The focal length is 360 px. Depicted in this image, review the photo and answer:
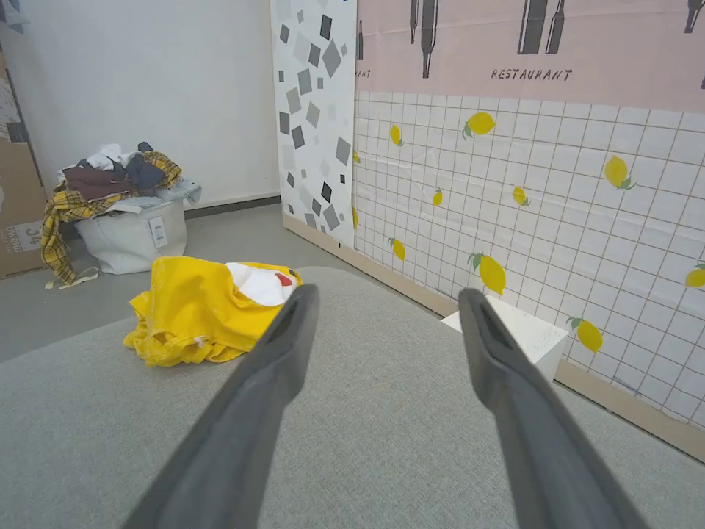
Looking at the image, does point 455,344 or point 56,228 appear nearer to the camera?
point 455,344

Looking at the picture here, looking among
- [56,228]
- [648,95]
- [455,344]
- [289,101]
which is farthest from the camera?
[289,101]

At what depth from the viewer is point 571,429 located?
62 millimetres

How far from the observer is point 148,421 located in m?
0.304

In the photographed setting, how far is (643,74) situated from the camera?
1.890 feet

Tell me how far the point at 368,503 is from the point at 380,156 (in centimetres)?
102.5

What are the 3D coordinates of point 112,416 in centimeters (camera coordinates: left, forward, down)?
(20.2, 31.2, 12.8)

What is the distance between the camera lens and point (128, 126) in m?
1.606

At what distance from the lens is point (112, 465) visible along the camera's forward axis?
26.9 cm

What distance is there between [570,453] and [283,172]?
5.473 ft

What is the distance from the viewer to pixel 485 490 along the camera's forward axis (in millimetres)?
243

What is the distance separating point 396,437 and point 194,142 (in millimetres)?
1858

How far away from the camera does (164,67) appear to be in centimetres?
159.4

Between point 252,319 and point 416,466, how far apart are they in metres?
0.207

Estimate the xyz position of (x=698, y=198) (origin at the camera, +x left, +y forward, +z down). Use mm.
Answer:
(-583, 560, -111)

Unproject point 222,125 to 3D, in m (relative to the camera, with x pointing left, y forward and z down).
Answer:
(0.645, 1.837, -0.696)

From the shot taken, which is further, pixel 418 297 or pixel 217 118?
pixel 217 118

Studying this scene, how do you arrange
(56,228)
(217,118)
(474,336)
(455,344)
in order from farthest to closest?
(217,118) > (56,228) > (455,344) > (474,336)

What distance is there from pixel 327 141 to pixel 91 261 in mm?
1048

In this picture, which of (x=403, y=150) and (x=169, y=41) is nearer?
(x=403, y=150)

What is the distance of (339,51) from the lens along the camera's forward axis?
1.146m

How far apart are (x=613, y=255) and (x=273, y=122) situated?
5.791 ft

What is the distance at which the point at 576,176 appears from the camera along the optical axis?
70.4cm
